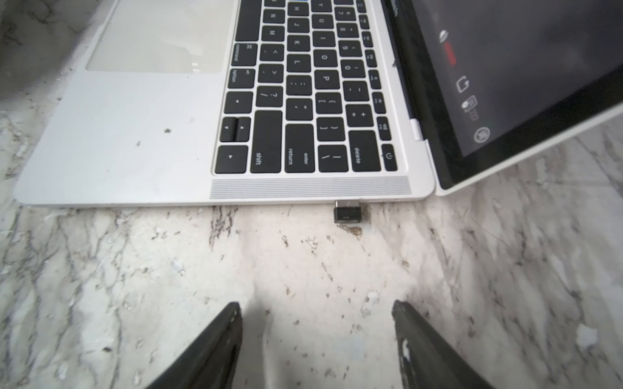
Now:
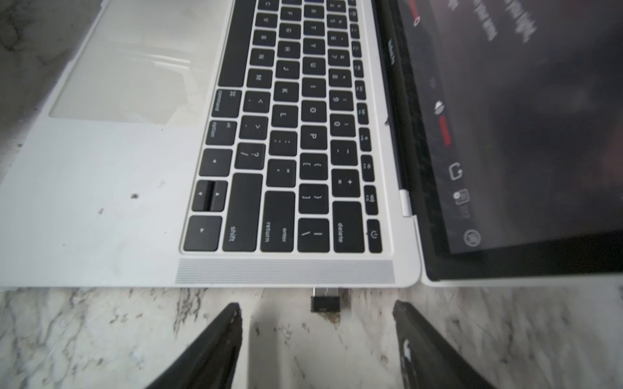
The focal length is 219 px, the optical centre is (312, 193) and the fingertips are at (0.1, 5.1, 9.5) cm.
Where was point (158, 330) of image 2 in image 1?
[195, 244]
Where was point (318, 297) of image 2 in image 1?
[340, 207]
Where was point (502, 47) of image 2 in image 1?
out of view
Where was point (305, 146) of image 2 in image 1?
[319, 86]
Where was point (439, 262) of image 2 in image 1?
[452, 168]
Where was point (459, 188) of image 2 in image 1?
[467, 97]
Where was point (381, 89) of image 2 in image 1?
[387, 38]
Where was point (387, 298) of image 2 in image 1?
[405, 214]
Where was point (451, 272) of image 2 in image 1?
[465, 172]
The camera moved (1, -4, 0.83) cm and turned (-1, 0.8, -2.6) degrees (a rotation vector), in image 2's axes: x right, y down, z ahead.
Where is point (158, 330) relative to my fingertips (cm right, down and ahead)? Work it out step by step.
In image 1: (195, 244)
Lens distortion: small
Without the rotation = (195, 244) rotated by (1, -0.8, 2.6) degrees = (189, 235)
Disparity in y = 235 - 330 = -95 px
Pixels from centre = 235 - 193 = 42 px
Depth = (focal length * move down - pixels from centre * move ahead) / disparity = (219 * (-4) - 42 * 0.83) / (-95) = (-876 - 34.86) / (-95) = -910.86 / (-95) = 9.6 cm
Right of the camera ~ -6.8 cm
Down from the camera ~ 5.7 cm
Offset = (right, down, depth) - fingertips = (-6.8, 5.7, 9.6) - (0.1, 5.1, 9.5) = (-6.9, 0.6, 0.1) cm
Between the fingers? no
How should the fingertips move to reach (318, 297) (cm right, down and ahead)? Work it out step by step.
In image 1: (340, 207)
Lens distortion: small
Without the rotation = (340, 207) rotated by (1, -0.8, 2.6) degrees = (336, 204)
Disparity in y = 204 - 297 = -93 px
Pixels from centre = 204 - 193 = 11 px
Depth = (focal length * move down - pixels from centre * move ahead) / disparity = (219 * (-4) - 11 * 0.83) / (-93) = (-876 - 9.13) / (-93) = -885.13 / (-93) = 9.5 cm
Right of the camera ~ 0.2 cm
Down from the camera ~ 4.2 cm
Offset = (right, down, depth) - fingertips = (0.2, 4.2, 9.5) - (0.1, 5.1, 9.5) = (0.1, -0.9, 0.0) cm
Between the fingers? yes
